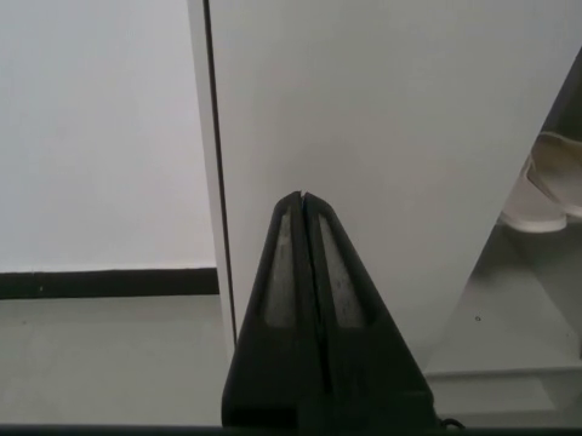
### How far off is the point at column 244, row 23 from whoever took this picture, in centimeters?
22 centimeters

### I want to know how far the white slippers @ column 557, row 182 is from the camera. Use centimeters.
46 centimeters

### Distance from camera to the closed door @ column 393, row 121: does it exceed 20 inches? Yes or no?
no

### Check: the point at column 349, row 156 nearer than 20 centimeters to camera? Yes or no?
no

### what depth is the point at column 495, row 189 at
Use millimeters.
322 millimeters

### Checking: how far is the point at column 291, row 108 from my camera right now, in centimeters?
25 centimeters

